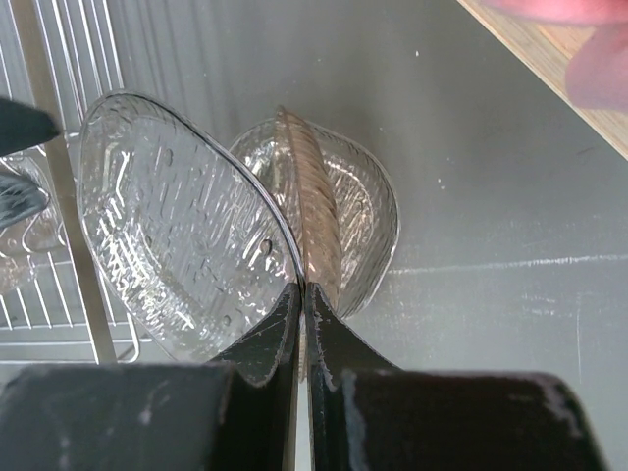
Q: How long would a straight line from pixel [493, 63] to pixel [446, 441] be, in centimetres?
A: Around 25.9 centimetres
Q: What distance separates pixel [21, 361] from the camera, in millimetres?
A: Around 449 millimetres
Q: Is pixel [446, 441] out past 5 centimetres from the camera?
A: No
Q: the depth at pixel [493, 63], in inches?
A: Around 9.2 inches
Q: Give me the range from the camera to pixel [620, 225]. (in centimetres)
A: Around 22.6 centimetres
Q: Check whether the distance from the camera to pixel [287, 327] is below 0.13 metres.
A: Yes
